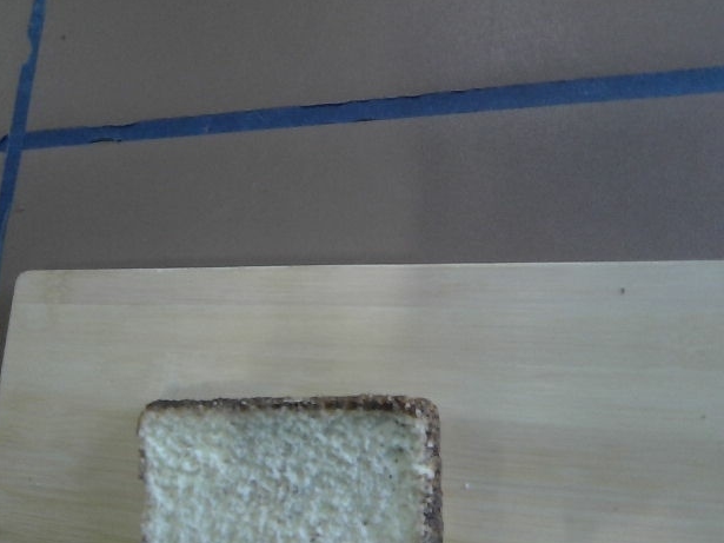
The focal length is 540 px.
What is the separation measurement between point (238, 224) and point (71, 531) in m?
0.14

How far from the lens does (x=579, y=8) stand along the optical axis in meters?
0.22

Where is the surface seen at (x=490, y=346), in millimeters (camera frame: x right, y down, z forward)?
(46, 27, 195)

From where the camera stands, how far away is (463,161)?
0.729 ft

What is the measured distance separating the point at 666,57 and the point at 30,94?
12.19 inches

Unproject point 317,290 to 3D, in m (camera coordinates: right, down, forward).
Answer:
(-0.018, 0.007, 0.217)

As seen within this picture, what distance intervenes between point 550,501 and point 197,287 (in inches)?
6.18

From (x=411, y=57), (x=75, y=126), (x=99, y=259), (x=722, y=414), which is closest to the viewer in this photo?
(x=722, y=414)

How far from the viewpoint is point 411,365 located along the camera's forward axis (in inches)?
7.89

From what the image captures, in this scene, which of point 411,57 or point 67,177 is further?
point 67,177

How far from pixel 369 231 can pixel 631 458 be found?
125 millimetres

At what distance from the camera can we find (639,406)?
178 millimetres

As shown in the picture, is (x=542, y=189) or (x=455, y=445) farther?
(x=542, y=189)

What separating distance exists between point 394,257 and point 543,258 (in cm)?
5.7

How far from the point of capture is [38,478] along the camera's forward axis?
22.8cm

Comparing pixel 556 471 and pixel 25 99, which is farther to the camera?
pixel 25 99

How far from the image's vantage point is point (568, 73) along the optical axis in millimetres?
218

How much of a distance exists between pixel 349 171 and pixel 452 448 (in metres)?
0.12

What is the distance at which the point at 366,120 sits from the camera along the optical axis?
0.24m

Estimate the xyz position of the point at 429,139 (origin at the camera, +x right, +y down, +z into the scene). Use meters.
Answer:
(0.028, -0.055, 0.228)

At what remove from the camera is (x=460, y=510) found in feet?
0.61

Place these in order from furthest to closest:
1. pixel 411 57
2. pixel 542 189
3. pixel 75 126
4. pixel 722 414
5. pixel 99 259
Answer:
pixel 75 126
pixel 99 259
pixel 411 57
pixel 542 189
pixel 722 414

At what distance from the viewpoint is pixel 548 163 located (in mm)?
213
